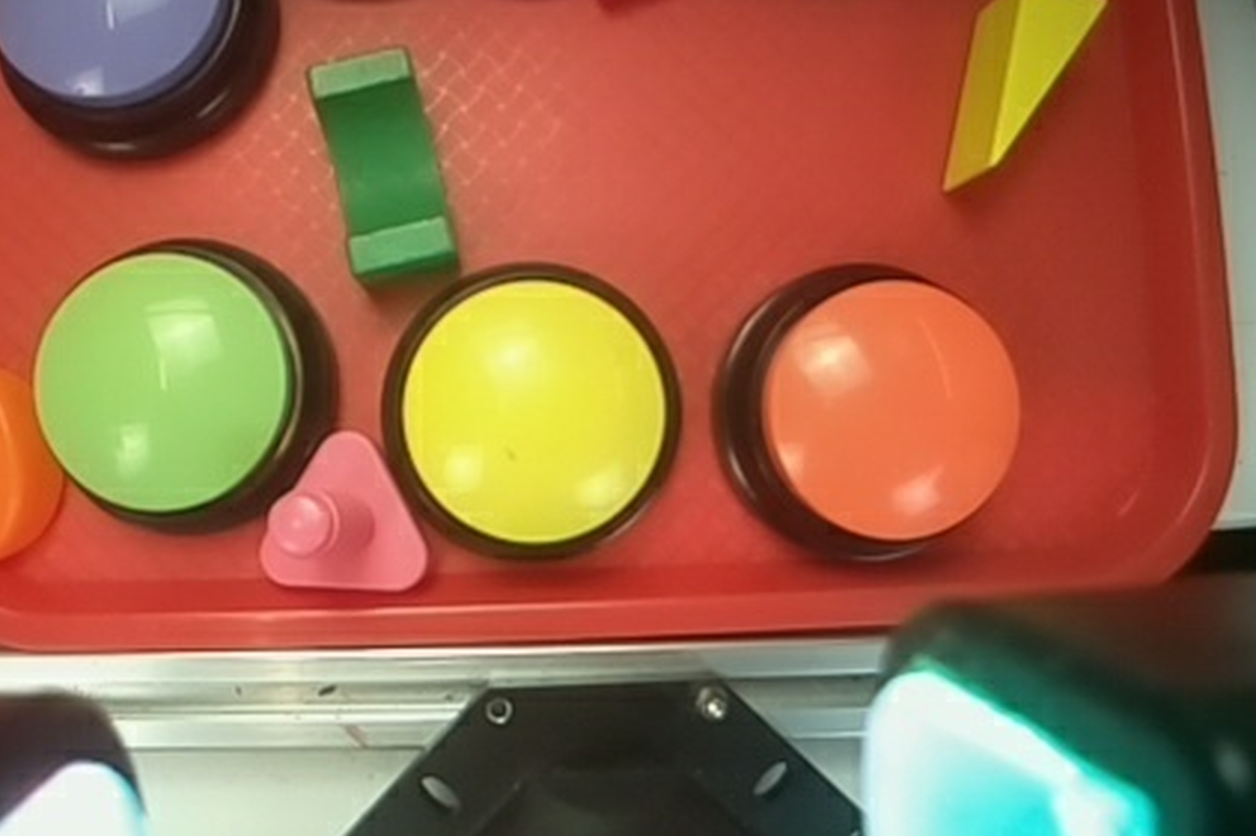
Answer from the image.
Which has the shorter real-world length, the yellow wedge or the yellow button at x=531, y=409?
the yellow wedge

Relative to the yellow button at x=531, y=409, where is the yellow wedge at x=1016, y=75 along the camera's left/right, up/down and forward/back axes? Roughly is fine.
right 14 centimeters, up 10 centimeters and forward 1 centimeter

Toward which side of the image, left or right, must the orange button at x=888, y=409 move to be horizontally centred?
left

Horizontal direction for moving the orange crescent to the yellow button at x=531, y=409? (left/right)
right

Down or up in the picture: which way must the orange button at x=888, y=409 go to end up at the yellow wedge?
up

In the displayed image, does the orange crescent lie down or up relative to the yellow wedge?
down

